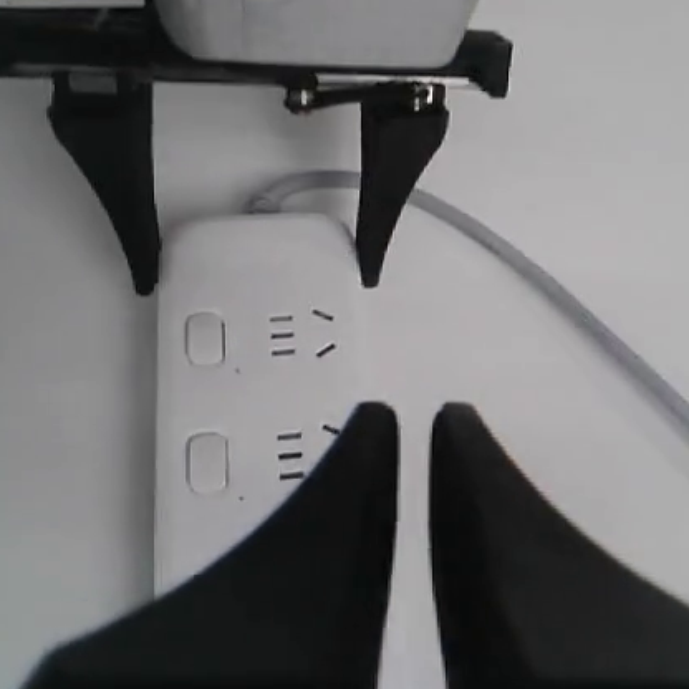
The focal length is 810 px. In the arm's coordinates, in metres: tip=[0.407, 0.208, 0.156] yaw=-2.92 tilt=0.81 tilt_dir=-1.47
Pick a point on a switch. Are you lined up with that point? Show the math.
Switch: pixel (209, 449)
Going straight down, the gripper lands at: (334, 601)
Gap right in the image ≈ -0.043 m
Gap up in the image ≈ 0.042 m
Image right, in the arm's axes = (cos(yaw), sin(yaw)) = (cos(-2.92), sin(-2.92)) = (-0.976, -0.220)
Image up, in the arm's axes = (-sin(yaw), cos(yaw)) = (0.220, -0.976)
Move = gap right × image right + gap up × image up = -0.043 × (-0.976, -0.220) + 0.042 × (0.220, -0.976) = (0.051, -0.032) m
Target = tip + move = (0.407, 0.208) + (0.051, -0.032) = (0.458, 0.176) m
Length of the move = √(0.051² + (-0.032)²) = 0.060 m
Lined up (within 0.02 m)? 0.060 ≥ 0.02, so no
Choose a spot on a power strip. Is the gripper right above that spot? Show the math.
Power strip: pixel (260, 292)
Going straight down, the gripper lands at: (334, 601)
Gap right in the image ≈ -0.032 m
Gap up in the image ≈ 0.100 m
Image right, in the arm's axes = (cos(yaw), sin(yaw)) = (cos(-2.92), sin(-2.92)) = (-0.976, -0.220)
Image up, in the arm's axes = (-sin(yaw), cos(yaw)) = (0.220, -0.976)
Move = gap right × image right + gap up × image up = -0.032 × (-0.976, -0.220) + 0.100 × (0.220, -0.976) = (0.053, -0.091) m
Target = tip + move = (0.407, 0.208) + (0.053, -0.091) = (0.460, 0.117) m
Length of the move = √(0.053² + (-0.091)²) = 0.105 m
Lined up (within 0.02 m)? 0.105 ≥ 0.02, so no
